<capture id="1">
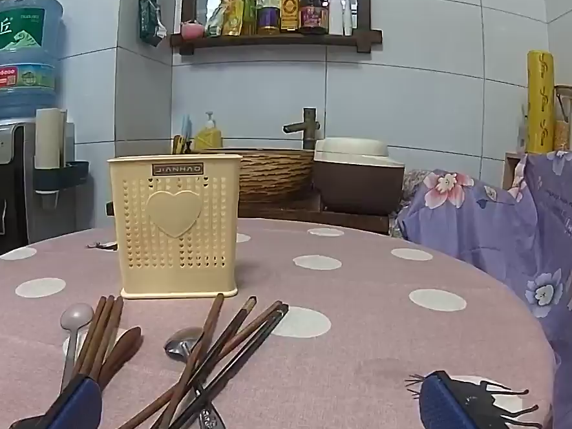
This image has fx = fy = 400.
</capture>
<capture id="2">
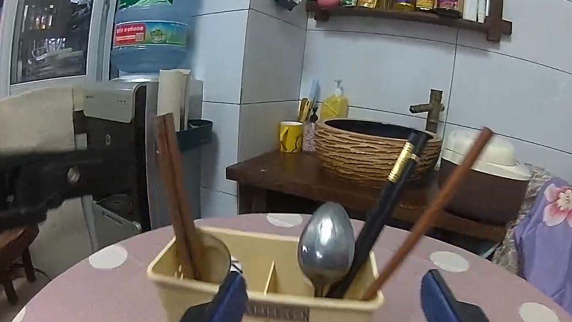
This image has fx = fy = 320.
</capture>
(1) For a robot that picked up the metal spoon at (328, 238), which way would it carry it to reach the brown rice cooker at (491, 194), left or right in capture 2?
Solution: right
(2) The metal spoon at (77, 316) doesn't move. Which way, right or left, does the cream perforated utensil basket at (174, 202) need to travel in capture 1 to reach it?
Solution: left
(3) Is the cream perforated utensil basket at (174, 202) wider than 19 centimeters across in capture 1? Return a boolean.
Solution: false
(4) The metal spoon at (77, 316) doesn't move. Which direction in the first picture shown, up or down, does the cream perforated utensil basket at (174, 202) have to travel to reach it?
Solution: down
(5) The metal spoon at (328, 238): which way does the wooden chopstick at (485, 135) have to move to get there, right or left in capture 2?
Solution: left
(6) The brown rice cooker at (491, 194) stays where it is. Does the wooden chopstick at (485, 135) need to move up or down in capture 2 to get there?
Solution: down
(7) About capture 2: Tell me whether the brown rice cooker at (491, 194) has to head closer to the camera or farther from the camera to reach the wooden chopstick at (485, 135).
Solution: closer
